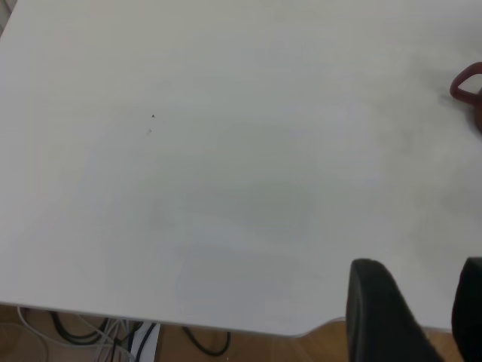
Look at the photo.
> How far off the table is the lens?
471 mm
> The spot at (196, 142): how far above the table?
0 mm
